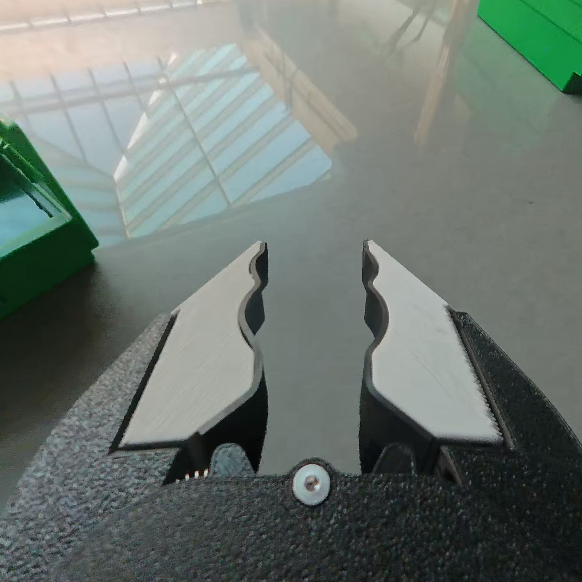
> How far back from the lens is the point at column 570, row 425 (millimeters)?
The camera is 176 mm from the point at column 570, row 425.
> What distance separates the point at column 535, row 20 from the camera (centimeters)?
Its depth is about 38.5 cm.
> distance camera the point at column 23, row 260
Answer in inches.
8.2 in from the camera.
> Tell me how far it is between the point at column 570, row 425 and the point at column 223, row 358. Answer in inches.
approx 8.3 in
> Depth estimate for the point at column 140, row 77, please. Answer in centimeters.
Close to 41.2 cm.
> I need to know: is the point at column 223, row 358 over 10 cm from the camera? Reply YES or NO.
NO
